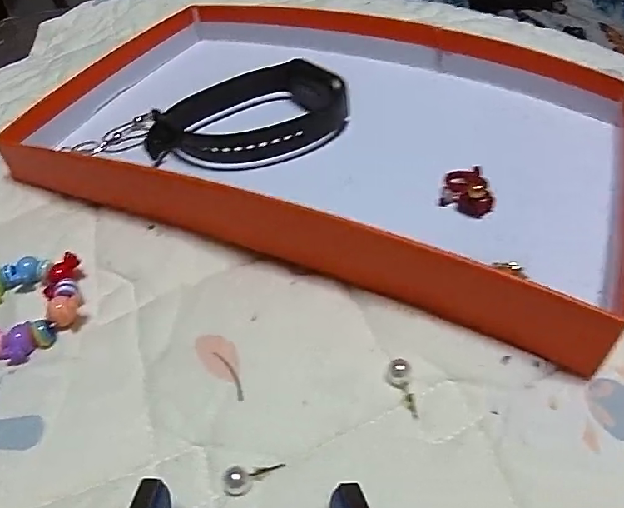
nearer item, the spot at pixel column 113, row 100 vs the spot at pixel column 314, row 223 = spot at pixel column 314, row 223
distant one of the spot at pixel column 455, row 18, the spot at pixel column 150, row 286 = spot at pixel column 455, row 18
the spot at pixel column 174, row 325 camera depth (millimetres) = 170
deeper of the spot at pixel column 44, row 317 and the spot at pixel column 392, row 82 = spot at pixel column 392, row 82
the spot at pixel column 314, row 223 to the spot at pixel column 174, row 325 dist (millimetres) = 59
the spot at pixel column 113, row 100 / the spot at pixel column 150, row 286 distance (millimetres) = 179
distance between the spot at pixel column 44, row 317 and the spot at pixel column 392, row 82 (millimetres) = 224
